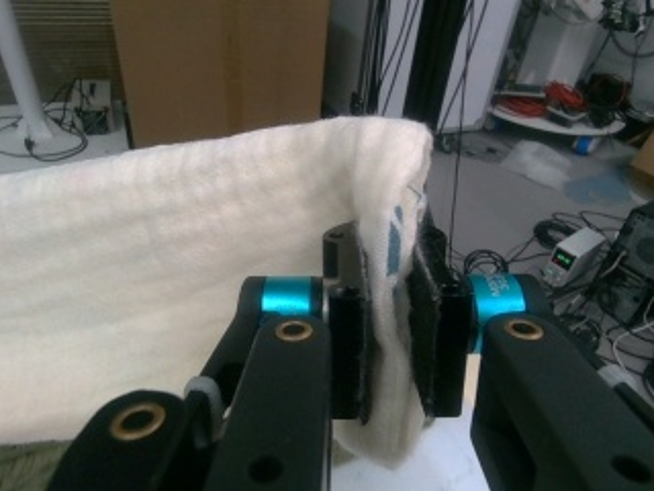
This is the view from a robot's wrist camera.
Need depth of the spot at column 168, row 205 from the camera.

11.0 cm.

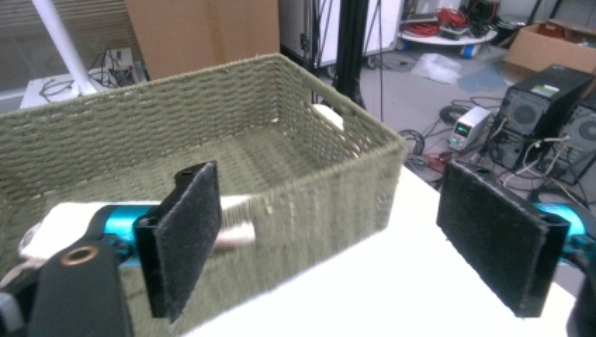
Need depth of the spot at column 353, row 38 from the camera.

119.9 cm.

